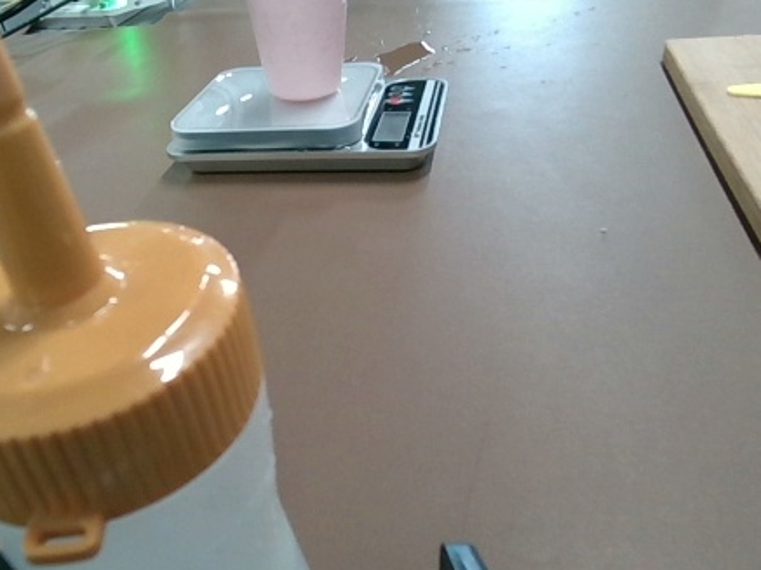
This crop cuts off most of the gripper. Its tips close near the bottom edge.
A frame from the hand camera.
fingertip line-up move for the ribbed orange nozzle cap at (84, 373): 1.6 cm to the left; 6.1 cm up
